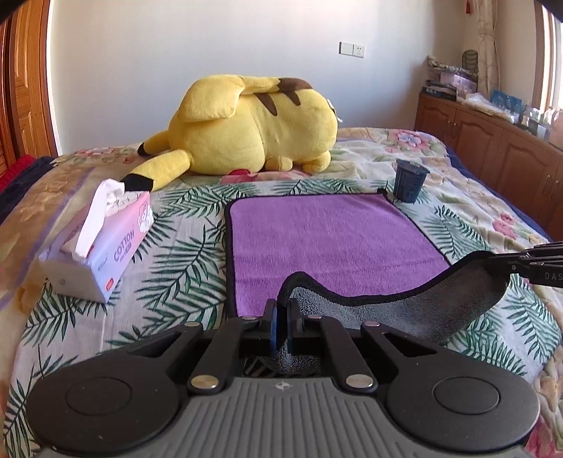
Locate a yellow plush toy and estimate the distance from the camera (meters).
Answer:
(247,127), 0.489 meters

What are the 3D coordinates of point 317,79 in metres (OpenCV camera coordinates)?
(0.200, -0.978, 1.331)

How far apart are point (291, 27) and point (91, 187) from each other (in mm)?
1363

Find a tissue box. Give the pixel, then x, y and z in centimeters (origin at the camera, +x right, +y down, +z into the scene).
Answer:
[101, 253], at (-17.6, 0.9, 20.8)

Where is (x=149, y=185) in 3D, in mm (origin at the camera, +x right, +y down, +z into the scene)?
(-237, -102, 408)

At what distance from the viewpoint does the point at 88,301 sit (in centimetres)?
21.6

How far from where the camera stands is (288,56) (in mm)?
1218

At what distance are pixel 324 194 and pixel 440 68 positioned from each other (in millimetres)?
1662

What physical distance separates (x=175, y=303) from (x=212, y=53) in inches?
56.93

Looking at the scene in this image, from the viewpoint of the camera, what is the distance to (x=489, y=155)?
1.023 metres

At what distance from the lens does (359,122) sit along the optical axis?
60.54 inches

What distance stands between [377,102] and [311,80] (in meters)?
0.471

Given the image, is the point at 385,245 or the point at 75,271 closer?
the point at 75,271

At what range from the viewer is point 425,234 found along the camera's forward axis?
0.357 m

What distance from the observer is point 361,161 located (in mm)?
673

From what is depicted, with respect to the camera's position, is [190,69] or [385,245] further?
[190,69]

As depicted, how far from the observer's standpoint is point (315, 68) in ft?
4.218

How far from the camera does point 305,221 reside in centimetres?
35.6

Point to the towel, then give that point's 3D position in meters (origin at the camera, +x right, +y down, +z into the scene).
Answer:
(327, 242), at (0.053, -0.002, 0.321)

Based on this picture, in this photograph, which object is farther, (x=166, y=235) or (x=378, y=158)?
(x=378, y=158)
